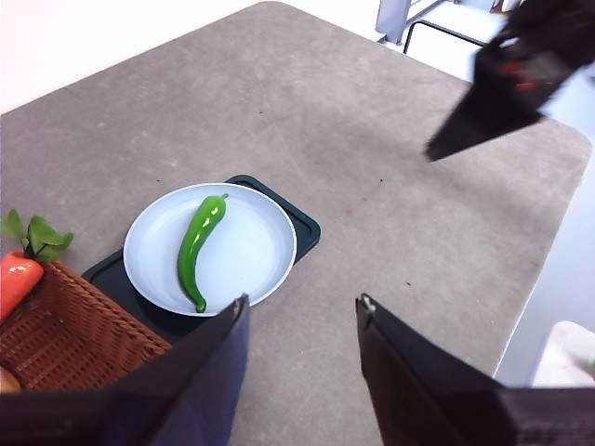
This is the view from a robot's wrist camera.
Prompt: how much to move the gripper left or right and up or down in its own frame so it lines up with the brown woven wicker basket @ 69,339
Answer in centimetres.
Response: left by 23.9 cm, then down by 19.0 cm

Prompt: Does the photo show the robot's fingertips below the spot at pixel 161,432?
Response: no

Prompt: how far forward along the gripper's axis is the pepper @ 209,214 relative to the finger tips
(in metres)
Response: around 0.402 m

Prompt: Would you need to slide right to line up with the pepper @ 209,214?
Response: no

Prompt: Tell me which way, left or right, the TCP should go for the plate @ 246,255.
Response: left

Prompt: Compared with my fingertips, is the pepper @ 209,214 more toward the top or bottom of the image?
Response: top

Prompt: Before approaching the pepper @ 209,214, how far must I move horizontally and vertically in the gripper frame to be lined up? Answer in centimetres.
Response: left by 12.3 cm, then down by 10.8 cm

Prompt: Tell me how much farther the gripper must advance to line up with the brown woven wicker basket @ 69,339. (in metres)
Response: around 0.248 m

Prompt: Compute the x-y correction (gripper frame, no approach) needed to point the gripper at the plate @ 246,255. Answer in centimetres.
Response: left by 7.3 cm, then down by 15.2 cm

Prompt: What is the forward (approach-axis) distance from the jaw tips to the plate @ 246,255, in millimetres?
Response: around 368 mm

